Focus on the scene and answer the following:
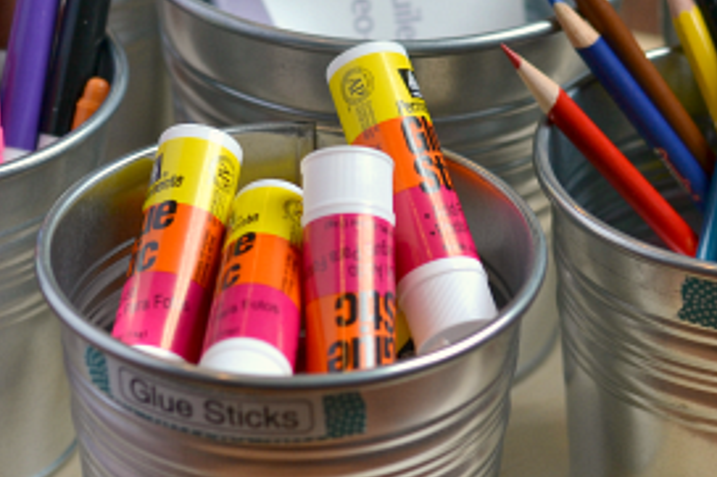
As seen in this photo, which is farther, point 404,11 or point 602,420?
point 404,11

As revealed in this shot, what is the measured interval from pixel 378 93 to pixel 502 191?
4 cm

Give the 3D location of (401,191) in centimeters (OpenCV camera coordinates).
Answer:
(1, -1, 41)

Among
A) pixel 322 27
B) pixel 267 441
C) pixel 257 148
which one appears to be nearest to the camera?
pixel 267 441

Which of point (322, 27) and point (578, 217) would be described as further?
point (322, 27)

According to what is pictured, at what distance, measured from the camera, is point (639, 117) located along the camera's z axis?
0.45 m

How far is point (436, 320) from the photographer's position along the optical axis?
40 centimetres

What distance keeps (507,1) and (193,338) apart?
0.69ft

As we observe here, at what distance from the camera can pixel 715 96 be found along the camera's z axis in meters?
0.47

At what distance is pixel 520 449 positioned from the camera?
21.0 inches

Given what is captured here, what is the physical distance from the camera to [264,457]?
1.23 feet

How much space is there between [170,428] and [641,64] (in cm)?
17

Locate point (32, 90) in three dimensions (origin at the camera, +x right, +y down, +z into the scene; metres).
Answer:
(-0.10, -0.04, 0.48)

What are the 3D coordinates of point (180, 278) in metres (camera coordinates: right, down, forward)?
(-0.04, 0.01, 0.40)

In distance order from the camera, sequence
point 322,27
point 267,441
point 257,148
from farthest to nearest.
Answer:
point 322,27, point 257,148, point 267,441

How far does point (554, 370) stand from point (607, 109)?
12 centimetres

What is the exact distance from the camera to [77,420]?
42cm

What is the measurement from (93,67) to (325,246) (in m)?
0.13

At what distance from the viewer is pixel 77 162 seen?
0.47m

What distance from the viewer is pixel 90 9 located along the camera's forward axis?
0.48 m

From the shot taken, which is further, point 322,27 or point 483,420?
point 322,27

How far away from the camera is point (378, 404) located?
37cm

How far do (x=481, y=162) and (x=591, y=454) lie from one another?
97 mm
